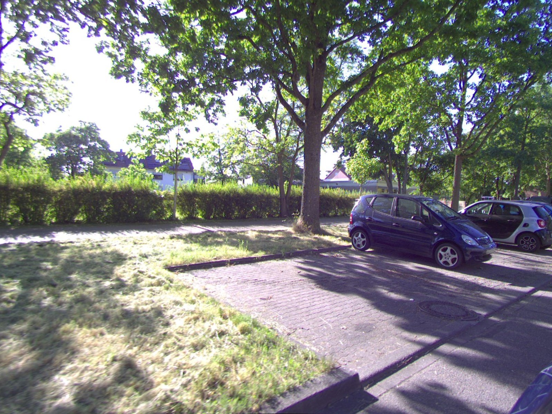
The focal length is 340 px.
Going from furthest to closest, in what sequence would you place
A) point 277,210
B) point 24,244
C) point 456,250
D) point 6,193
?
point 277,210
point 6,193
point 24,244
point 456,250

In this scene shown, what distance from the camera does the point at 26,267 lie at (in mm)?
5823

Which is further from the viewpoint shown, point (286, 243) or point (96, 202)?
point (96, 202)

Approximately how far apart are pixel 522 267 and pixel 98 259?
925 cm

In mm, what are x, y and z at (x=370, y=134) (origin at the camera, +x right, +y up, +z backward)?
(8464, 6214, -30530)

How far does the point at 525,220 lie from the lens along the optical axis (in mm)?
10717

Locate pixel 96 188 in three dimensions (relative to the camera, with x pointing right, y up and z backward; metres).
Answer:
(-7.60, 0.74, -14.53)

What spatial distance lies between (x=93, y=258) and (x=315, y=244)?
5449 millimetres

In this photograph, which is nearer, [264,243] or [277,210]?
[264,243]

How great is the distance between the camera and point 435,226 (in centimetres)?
795

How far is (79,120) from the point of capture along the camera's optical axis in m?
48.2

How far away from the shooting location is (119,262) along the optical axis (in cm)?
640

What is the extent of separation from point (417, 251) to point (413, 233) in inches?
16.7

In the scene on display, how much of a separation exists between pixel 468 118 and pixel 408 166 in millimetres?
16241

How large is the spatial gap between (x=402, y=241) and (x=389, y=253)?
797 millimetres

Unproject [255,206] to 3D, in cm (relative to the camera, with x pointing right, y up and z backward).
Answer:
(-120, 4, -2026)

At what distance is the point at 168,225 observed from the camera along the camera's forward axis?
14.8 m

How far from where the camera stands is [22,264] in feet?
19.9

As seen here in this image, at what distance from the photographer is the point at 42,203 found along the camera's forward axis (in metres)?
13.1

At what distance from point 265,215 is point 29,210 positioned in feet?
37.7

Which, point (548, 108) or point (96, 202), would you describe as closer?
point (96, 202)

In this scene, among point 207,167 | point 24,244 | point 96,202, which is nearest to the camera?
point 24,244

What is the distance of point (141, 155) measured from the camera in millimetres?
17003
